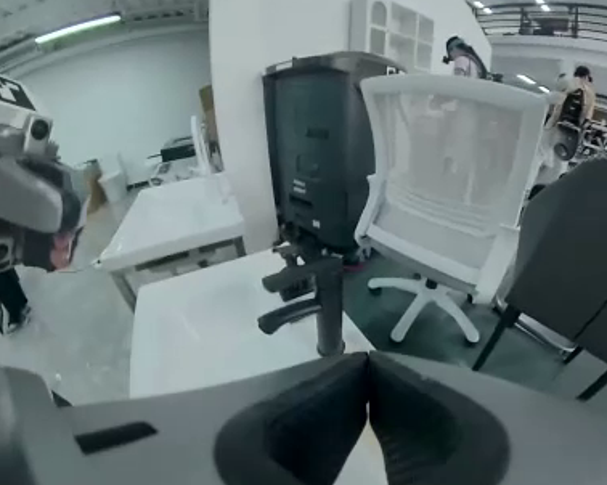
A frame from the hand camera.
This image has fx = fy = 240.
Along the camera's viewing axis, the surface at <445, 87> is 357 mm out.
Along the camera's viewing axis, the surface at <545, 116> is 253 mm out.
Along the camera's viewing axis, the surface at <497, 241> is 477 mm out.
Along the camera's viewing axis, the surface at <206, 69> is 3357 mm out.
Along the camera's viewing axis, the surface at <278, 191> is 1455 mm out.
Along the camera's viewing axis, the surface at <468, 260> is 535 mm out.
